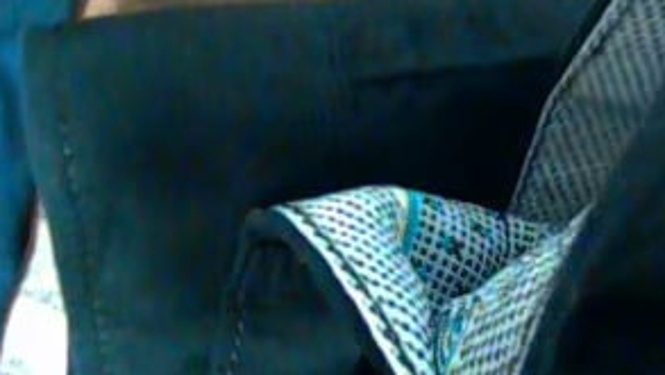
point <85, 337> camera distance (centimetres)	12.1
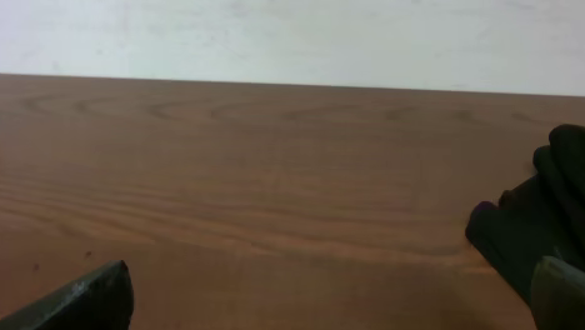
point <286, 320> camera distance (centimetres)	28.4
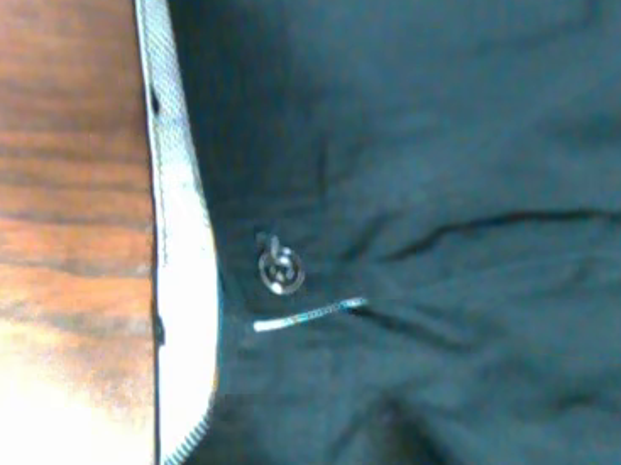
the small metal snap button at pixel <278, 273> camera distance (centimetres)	19.3
